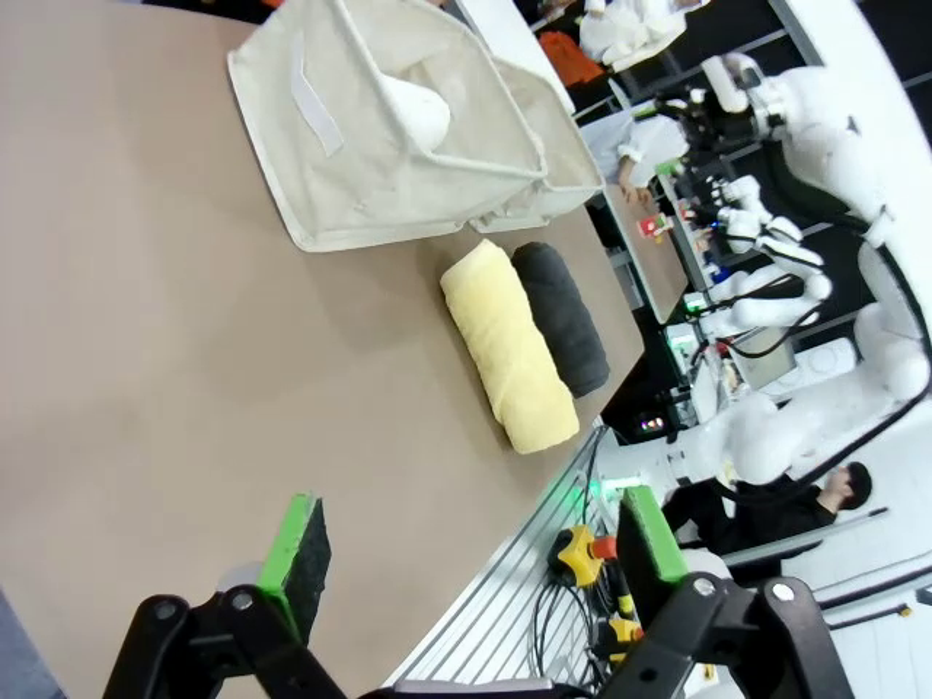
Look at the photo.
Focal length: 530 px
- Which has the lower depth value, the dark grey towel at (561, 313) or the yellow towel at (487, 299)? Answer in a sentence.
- Out of the dark grey towel at (561, 313) and the yellow towel at (487, 299), closest to the camera is the yellow towel.
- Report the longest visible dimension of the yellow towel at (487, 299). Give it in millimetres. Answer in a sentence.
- Measured end to end, the yellow towel at (487, 299) is approximately 208 mm.
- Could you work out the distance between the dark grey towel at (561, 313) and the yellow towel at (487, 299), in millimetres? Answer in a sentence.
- A string stretched from the dark grey towel at (561, 313) to the yellow towel at (487, 299) would measure 166 mm.
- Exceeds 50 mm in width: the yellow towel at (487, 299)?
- Yes
